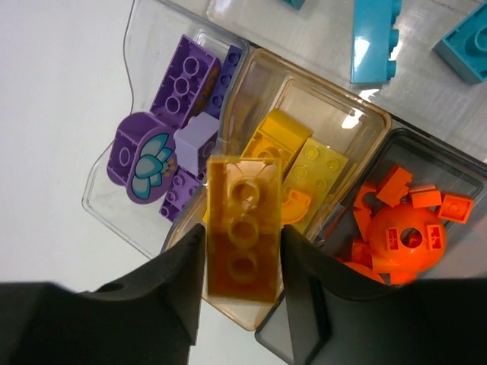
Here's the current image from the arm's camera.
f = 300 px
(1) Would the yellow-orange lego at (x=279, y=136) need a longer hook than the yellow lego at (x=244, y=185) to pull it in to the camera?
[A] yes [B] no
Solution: A
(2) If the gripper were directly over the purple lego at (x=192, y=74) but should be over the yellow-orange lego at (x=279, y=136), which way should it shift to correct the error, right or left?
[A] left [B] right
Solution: B
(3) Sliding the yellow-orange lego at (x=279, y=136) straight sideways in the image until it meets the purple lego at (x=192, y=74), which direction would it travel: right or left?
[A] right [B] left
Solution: B
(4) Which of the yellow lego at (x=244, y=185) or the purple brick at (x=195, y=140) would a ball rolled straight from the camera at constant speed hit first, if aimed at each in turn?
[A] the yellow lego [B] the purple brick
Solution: A
